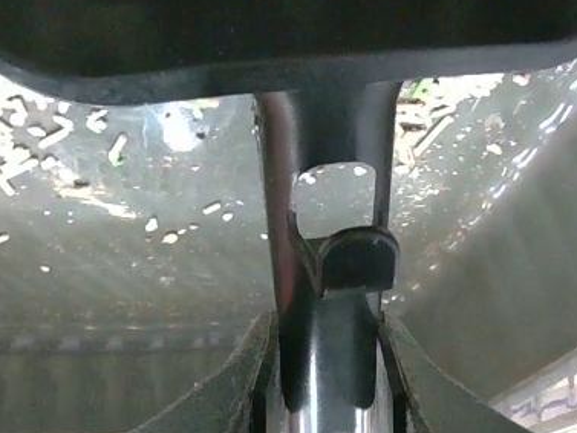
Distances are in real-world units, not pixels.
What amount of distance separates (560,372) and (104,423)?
175mm

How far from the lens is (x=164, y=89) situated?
8.4cm

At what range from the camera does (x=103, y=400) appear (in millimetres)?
247

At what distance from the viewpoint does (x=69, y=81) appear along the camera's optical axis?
0.266 ft

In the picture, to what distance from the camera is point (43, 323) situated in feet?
0.834

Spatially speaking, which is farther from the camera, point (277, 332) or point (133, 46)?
point (277, 332)

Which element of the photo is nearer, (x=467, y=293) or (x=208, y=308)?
(x=467, y=293)

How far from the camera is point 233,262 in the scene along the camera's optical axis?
0.755 feet

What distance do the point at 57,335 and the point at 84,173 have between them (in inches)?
4.19

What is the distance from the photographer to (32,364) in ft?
0.809

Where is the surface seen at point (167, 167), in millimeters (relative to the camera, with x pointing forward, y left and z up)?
(179, 35, 14)

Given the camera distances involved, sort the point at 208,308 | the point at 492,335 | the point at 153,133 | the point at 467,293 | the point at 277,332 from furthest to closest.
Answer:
the point at 208,308
the point at 467,293
the point at 492,335
the point at 153,133
the point at 277,332

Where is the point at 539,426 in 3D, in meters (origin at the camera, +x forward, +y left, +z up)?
(0.167, -0.074, -0.062)

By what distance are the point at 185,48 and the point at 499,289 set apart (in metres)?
0.156

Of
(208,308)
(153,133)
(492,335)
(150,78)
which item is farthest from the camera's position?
(208,308)

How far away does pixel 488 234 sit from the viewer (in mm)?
213

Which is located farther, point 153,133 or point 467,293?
point 467,293

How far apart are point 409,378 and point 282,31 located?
5.9 cm

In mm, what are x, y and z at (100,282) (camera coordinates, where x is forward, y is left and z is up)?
(233, 71, -25)

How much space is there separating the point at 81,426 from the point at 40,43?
0.195 m

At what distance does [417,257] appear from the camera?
23.9cm

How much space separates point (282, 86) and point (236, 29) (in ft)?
0.035

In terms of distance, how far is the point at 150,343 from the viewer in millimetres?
265
